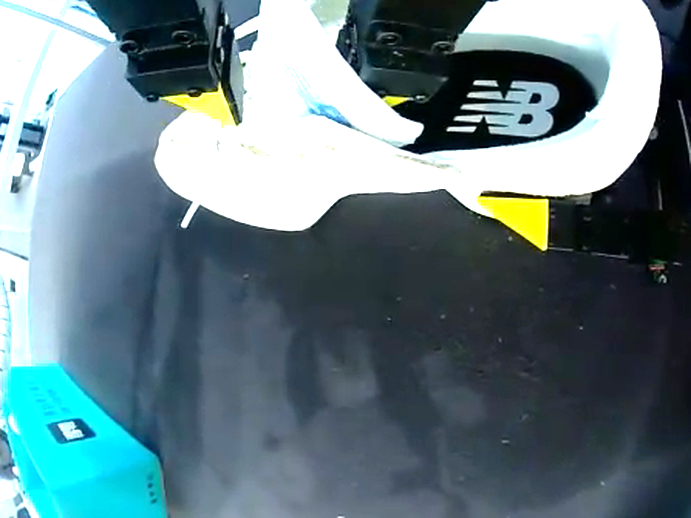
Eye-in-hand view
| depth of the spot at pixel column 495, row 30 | 11.2 cm. |
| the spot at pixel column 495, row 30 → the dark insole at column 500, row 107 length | 3.8 cm. |
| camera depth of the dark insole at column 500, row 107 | 13.2 cm. |
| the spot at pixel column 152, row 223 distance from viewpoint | 28.4 cm. |
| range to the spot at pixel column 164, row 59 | 6.5 cm. |
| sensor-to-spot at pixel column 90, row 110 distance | 40.4 cm. |
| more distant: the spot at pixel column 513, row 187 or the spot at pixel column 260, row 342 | The spot at pixel column 260, row 342. |
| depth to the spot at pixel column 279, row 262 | 22.1 cm. |
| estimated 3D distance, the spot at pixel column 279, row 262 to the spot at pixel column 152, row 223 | 16.5 cm. |
